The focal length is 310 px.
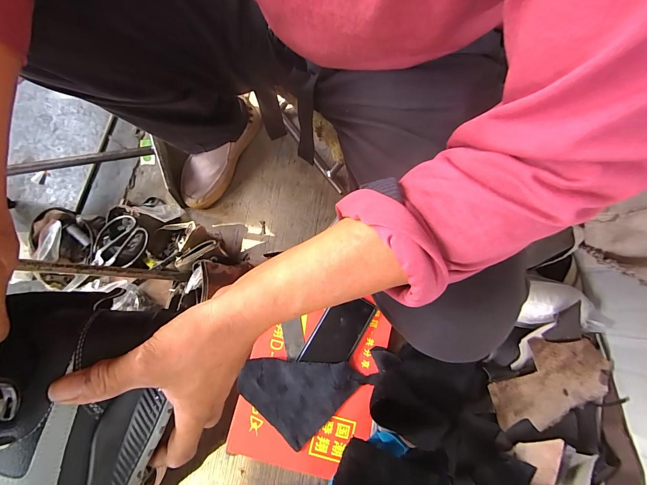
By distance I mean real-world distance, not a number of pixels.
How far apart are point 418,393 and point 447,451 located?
7.4 centimetres

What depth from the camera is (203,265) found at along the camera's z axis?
556mm

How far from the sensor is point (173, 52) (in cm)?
33.1

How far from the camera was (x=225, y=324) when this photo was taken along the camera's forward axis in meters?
0.208

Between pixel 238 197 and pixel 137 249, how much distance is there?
0.737 feet

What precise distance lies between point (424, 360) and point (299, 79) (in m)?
0.439

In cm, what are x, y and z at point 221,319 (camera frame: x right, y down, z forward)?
(-6.9, 5.2, 20.8)

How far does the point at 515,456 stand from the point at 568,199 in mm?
419

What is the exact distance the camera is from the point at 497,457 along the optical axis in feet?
1.364

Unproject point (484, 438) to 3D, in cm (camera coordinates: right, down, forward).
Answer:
(21.9, 26.7, 41.9)

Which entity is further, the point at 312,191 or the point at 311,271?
the point at 312,191

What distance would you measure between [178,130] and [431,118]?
1.510 ft

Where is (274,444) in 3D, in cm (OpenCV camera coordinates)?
(-7.6, 31.5, 48.0)

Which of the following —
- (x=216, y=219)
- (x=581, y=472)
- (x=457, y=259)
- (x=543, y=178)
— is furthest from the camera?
(x=216, y=219)

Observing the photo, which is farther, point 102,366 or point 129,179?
point 129,179

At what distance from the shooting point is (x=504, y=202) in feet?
0.582

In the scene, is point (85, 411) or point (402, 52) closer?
point (85, 411)

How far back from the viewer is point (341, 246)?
209 mm

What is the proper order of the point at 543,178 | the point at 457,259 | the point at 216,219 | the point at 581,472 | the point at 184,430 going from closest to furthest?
the point at 543,178 < the point at 457,259 < the point at 184,430 < the point at 581,472 < the point at 216,219

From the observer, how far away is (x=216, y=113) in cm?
57.2

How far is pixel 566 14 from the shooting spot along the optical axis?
0.127 meters

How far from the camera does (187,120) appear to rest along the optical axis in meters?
0.555

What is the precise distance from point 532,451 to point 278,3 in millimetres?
595
